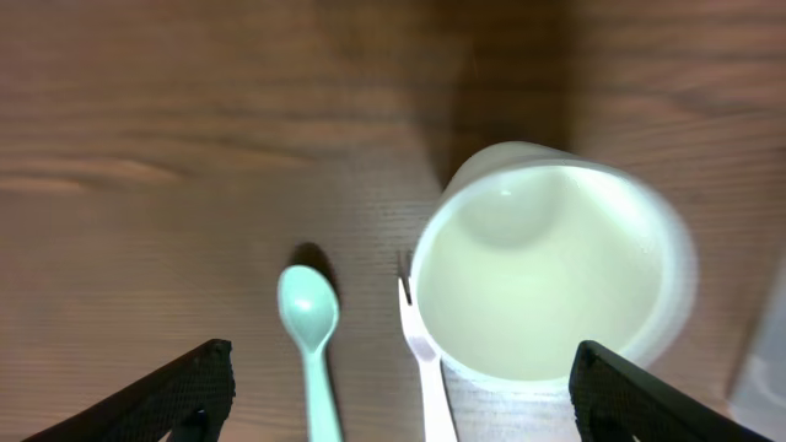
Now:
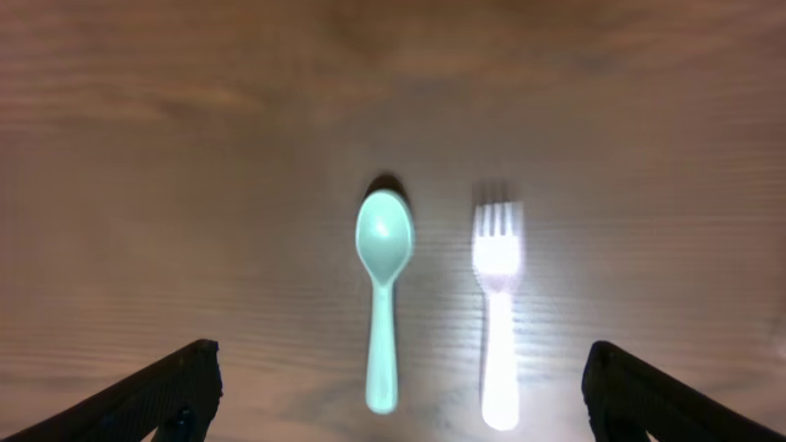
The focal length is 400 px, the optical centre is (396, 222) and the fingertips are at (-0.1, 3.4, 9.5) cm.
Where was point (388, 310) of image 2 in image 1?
[321, 373]
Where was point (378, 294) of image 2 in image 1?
[309, 359]
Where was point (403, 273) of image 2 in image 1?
[333, 338]
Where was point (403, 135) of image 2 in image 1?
[316, 204]
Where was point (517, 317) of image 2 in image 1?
[449, 377]
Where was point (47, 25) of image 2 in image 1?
out of view
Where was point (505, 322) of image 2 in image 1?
[437, 384]
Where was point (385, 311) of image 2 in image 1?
[317, 374]
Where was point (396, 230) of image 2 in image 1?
[318, 299]
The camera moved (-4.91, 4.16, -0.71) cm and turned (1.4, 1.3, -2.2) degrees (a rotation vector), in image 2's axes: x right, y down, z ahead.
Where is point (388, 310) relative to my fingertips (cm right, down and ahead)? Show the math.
Same point in image 1: (321, 373)
Lens distortion: small
Corrected for the turn = (321, 373) rotated by (-1.4, -1.3, 2.2) degrees = (305, 382)
Shift in x = 305 − 388 = -83 px
Pixels from centre = 305 − 396 = -91 px
Depth = (focal length × move right − pixels from centre × move ahead) ÷ shift = (400 × (-4.91) − (-91) × (-0.71)) ÷ (-83) = (-1964 − 64.61) ÷ (-83) = -2028.61 ÷ (-83) = 24.4 cm
Right of the camera = (x − centre x) × depth ÷ focal length = (388 − 396) × 24.4 ÷ 400 = -0.5 cm
Down from the camera = (y − centre y) × depth ÷ focal length = (310 − 222) × 24.4 ÷ 400 = 5.4 cm
From the fingertips = (right, down, depth) − fingertips = (-0.5, 5.4, 24.4) − (-0.1, 3.4, 9.5) = (-0.4, 2.0, 14.9) cm
Between the fingers? no
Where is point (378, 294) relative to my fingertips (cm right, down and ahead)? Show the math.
Same point in image 1: (309, 359)
Lens distortion: small
Corrected for the turn = (309, 359) rotated by (-1.4, -1.3, 2.2) degrees = (293, 367)
Shift in x = 293 − 378 = -85 px
Pixels from centre = 293 − 396 = -103 px
Depth = (focal length × move right − pixels from centre × move ahead) ÷ shift = (400 × (-4.91) − (-103) × (-0.71)) ÷ (-85) = (-1964 − 73.13) ÷ (-85) = -2037.13 ÷ (-85) = 24.0 cm
Right of the camera = (x − centre x) × depth ÷ focal length = (378 − 396) × 24.0 ÷ 400 = -1.1 cm
Down from the camera = (y − centre y) × depth ÷ focal length = (294 − 222) × 24.0 ÷ 400 = 4.3 cm
From the fingertips = (right, down, depth) − fingertips = (-1.1, 4.3, 24.0) − (-0.1, 3.4, 9.5) = (-1.0, 0.9, 14.5) cm
Between the fingers? no
